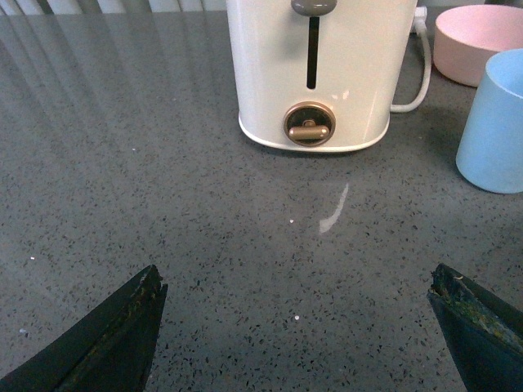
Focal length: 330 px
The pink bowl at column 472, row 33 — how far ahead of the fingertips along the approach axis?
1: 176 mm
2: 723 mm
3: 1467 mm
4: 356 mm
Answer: 4
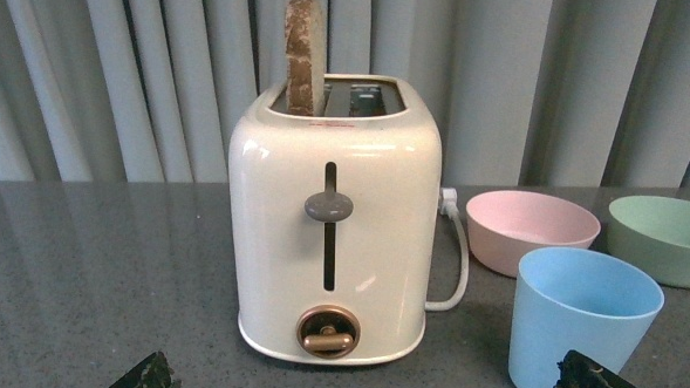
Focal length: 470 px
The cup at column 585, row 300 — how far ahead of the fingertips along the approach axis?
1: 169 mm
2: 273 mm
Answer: 1
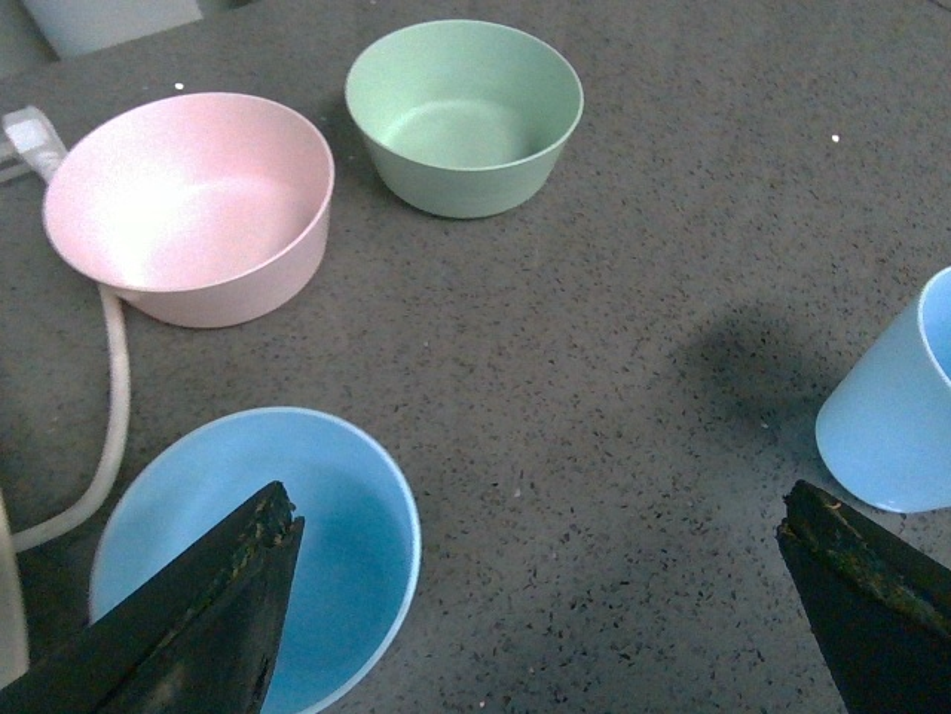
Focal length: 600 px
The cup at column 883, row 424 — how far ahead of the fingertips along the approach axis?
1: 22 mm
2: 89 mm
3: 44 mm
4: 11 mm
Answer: 2
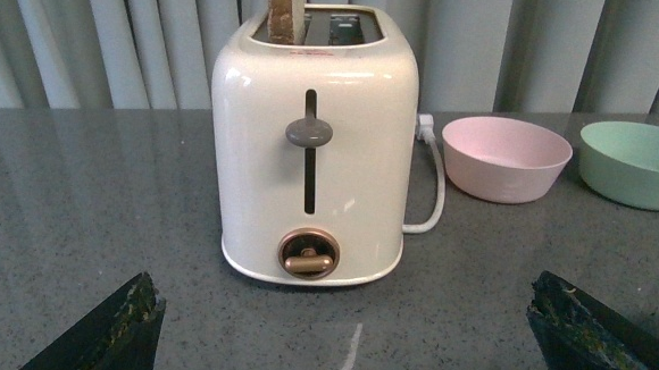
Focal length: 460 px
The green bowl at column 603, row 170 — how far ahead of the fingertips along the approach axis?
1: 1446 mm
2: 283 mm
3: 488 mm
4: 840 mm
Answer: 2
